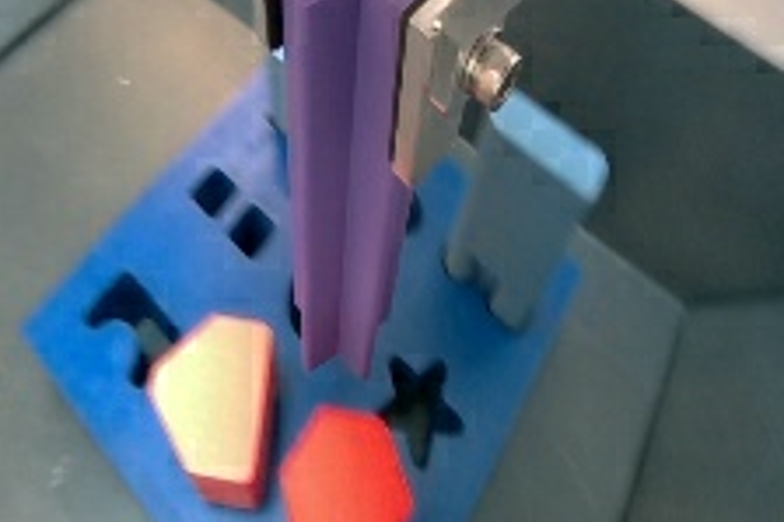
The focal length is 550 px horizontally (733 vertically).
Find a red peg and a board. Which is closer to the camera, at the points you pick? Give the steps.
Red peg: at (344, 520), depth ≈ 16.6 cm
Board: at (106, 352), depth ≈ 29.3 cm
Depths: 16.6 < 29.3
Closer: red peg
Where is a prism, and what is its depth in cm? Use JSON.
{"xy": [344, 127], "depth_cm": 14.3}
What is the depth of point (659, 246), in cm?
36.1
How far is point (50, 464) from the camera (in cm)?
31.6
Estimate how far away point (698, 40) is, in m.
0.297
